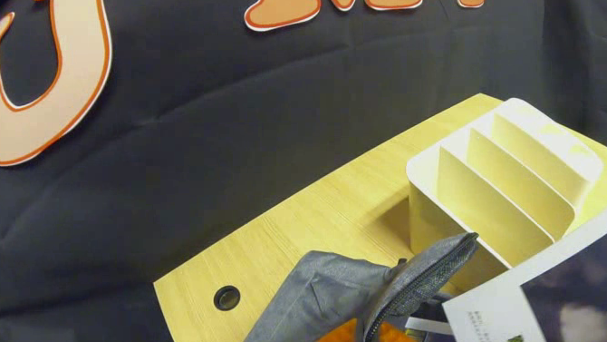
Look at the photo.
> Which has the larger depth value, the cream bookshelf near (499, 175) or the spot at pixel (283, 247)?
spot at pixel (283, 247)
> In this picture, how far from the camera is the wooden tabletop near (291, 239)? Give it in centimetres. Number only.
55.7
> Is the spot at pixel (177, 279) further back in the scene than the grey schoolbag near (313, 302)? (yes/no)
Yes.
> If I'm looking through this camera, how far away is the spot at pixel (283, 323)? Give it in centimetres. Number only.
38.1
> Depth check: which is nearer the camera, the spot at pixel (232, 14) or the spot at pixel (313, 309)?
spot at pixel (232, 14)
> Is it more than 20 cm from the camera to the spot at pixel (471, 221)? (yes/no)
Yes.
> Camera distance of the spot at pixel (554, 137)? Give it in centimetres. Number only.
40.3
> Between the wooden tabletop near (291, 239) and the grey schoolbag near (313, 302), what's the distance? Give it in centimetres. Number only.
17.6
